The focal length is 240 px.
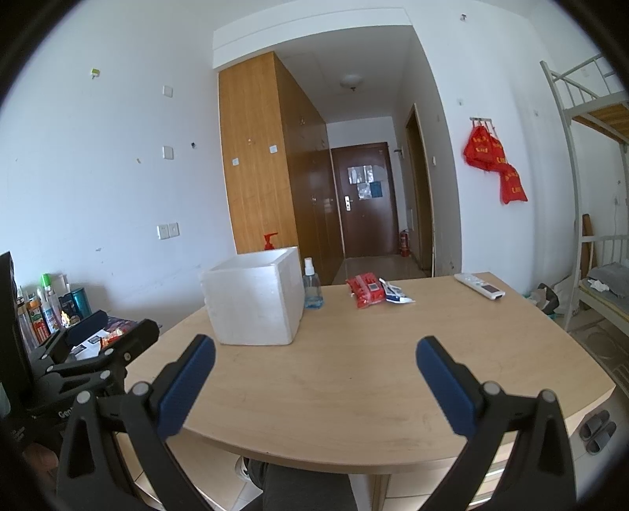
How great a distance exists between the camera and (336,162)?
395.7 centimetres

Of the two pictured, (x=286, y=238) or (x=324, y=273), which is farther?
(x=324, y=273)

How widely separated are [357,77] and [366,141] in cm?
163.8

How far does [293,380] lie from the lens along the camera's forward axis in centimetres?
33.8

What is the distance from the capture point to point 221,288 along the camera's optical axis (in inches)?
16.96

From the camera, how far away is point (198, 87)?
1402mm

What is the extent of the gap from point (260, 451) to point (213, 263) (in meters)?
1.695

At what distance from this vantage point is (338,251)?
3746mm

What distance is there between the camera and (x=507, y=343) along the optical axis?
0.301 meters

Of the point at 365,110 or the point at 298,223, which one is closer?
the point at 298,223

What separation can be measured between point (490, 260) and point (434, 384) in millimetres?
1903

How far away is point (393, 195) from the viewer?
3.892 meters

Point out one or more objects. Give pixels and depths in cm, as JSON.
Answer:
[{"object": "white foam box", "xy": [254, 300], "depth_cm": 42.7}, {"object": "remote control", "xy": [480, 286], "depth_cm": 50.5}, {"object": "red soft packet", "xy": [365, 292], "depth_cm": 56.6}, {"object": "spray bottle", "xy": [313, 289], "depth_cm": 59.7}, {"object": "wooden table", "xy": [374, 373], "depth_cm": 32.8}, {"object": "small blue-and-white packet", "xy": [395, 296], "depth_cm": 54.0}]

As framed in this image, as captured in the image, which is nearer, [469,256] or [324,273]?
[469,256]

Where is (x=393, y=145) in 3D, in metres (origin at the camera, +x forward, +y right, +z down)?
(3.656, 1.362, -2.127)

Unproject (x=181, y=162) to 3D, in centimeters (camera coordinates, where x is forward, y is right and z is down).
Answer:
(137.2, -92.8, -73.4)

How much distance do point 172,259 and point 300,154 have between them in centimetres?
152.4

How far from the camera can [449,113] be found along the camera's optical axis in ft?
4.193
